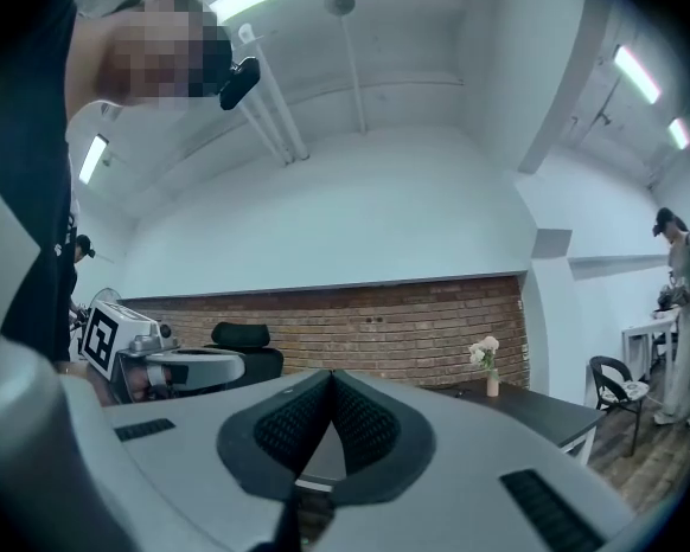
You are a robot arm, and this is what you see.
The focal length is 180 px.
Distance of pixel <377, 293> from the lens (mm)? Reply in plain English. From the lens, pixel <377, 293> is about 1213 millimeters away.
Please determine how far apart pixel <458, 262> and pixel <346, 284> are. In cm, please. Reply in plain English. Pixel <458, 262> and pixel <346, 284> sit about 72.7 centimeters from each other.
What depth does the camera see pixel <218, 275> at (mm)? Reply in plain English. Along the camera's viewing axis, pixel <218, 275> is 1382 millimeters out.
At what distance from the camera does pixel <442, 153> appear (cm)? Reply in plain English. The z-distance from the camera to pixel <442, 153> is 132.2 centimeters.
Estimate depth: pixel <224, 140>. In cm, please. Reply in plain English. From the lens, pixel <224, 140> is about 154.8 centimeters away.
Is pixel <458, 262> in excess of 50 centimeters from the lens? yep
